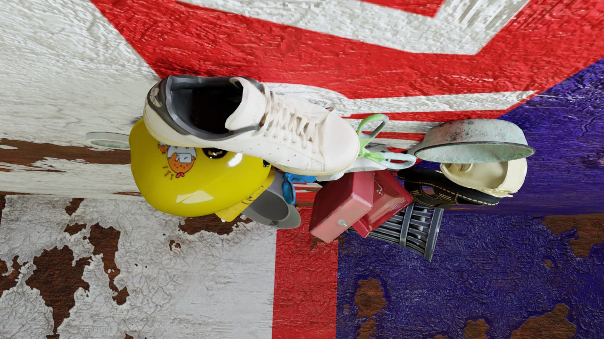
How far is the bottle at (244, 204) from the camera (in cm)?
91.6
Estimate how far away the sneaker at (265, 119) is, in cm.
45.5
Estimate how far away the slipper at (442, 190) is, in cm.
89.7
